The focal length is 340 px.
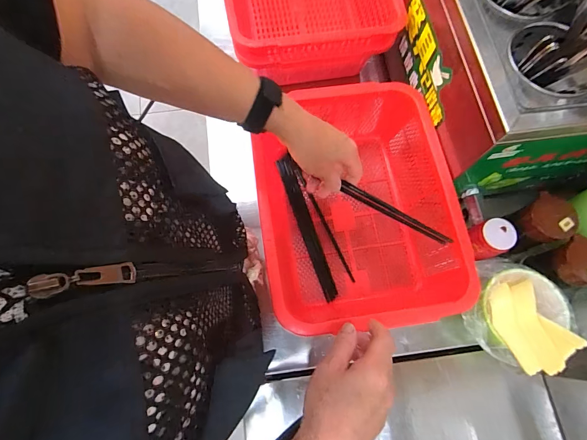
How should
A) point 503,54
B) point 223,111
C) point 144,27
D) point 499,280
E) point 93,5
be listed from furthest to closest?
point 499,280
point 503,54
point 223,111
point 144,27
point 93,5

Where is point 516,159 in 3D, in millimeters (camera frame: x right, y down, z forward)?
(278, -75, 438)

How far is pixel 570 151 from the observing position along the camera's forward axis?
1.436 ft

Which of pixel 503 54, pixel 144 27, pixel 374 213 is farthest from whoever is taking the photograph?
pixel 374 213

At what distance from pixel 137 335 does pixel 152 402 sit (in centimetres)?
3.1

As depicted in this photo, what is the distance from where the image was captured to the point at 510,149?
16.01 inches

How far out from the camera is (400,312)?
41.3 centimetres

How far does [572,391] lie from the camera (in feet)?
1.464

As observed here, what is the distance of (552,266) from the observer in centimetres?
49.8

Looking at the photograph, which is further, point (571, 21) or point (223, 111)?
point (571, 21)

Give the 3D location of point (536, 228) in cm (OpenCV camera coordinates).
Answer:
(32.5, 1.1, 47.0)

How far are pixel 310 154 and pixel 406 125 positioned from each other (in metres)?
0.207

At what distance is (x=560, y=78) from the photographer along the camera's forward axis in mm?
365

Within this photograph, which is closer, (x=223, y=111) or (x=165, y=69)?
(x=165, y=69)

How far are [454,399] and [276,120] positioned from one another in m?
0.517

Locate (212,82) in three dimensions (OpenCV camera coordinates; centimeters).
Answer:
(-8.3, -13.9, 33.8)

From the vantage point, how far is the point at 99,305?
143mm

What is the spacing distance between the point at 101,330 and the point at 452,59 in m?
0.548

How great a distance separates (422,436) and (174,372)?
0.448 m

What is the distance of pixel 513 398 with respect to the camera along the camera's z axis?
50.9cm

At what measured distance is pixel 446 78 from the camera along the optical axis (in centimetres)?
46.2

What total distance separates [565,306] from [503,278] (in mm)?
80

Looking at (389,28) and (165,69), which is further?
(389,28)
